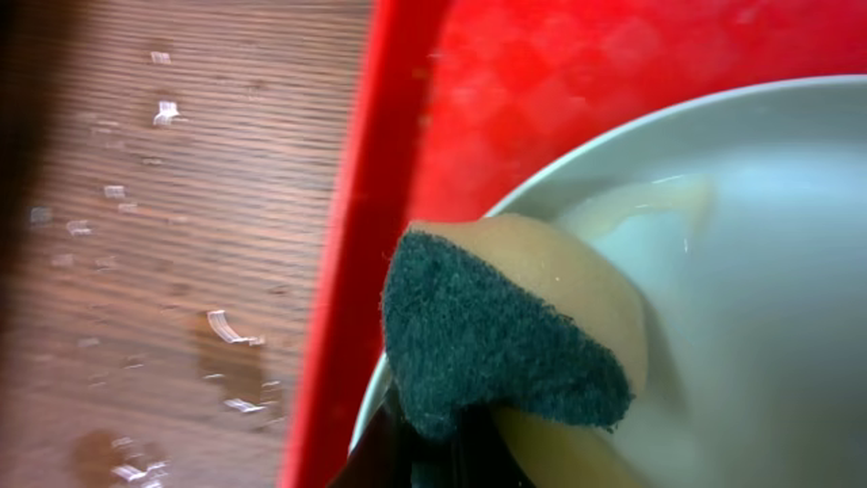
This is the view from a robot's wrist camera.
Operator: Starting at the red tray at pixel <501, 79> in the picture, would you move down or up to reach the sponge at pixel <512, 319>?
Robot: down
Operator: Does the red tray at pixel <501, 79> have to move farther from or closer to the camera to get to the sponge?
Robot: closer
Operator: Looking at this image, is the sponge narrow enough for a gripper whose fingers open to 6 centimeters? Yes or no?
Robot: yes
